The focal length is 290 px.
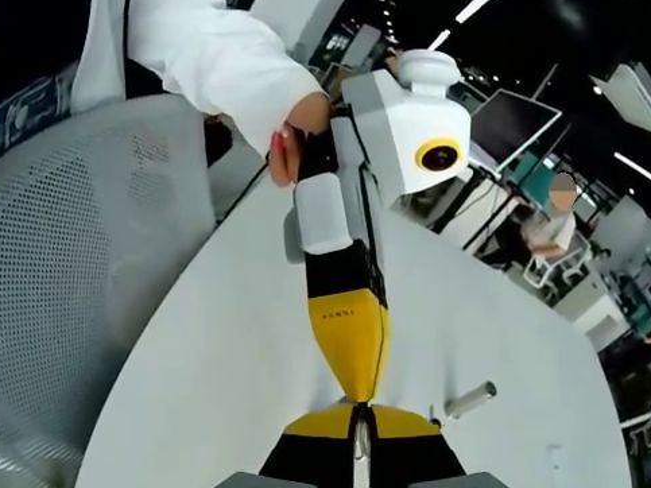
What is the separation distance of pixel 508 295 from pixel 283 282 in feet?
1.700

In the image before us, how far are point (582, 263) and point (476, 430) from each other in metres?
3.670

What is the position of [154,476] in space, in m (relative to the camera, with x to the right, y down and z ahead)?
(-0.126, 0.154, 0.123)

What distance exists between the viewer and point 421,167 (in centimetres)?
15.8

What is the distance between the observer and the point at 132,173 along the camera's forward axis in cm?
21.9

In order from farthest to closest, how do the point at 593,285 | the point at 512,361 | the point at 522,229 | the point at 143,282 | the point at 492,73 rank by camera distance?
the point at 492,73
the point at 593,285
the point at 522,229
the point at 512,361
the point at 143,282

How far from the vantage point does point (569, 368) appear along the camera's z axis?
1.494 ft

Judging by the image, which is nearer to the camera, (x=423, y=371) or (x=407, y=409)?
(x=407, y=409)

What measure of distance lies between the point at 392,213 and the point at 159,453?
0.537m

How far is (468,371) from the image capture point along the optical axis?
0.325 m

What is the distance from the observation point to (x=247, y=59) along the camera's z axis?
166mm

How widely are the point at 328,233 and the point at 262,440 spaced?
0.579 feet

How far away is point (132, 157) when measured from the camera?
0.213 m

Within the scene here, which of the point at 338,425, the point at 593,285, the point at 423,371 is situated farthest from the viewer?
the point at 593,285

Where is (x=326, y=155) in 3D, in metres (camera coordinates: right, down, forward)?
(0.000, -0.041, 0.130)

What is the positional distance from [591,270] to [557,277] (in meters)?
0.484

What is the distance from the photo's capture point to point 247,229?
0.356 m

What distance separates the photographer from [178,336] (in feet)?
0.716

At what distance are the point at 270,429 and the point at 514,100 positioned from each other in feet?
3.041

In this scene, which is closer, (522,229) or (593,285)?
(522,229)

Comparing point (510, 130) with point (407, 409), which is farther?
point (510, 130)

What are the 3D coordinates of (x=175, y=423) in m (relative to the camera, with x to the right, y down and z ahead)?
(-0.116, 0.129, 0.162)

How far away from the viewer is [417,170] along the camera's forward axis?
0.161m
